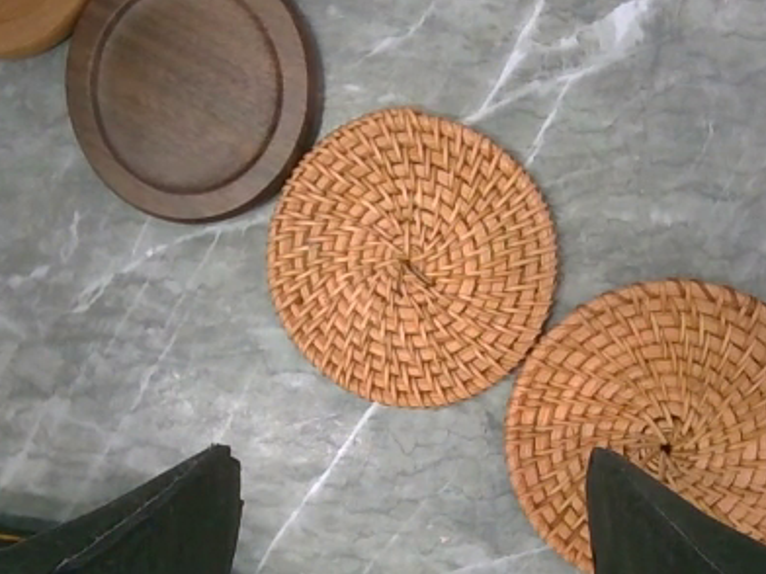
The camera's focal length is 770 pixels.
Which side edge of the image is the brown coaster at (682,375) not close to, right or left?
left
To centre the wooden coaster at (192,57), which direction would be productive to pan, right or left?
left
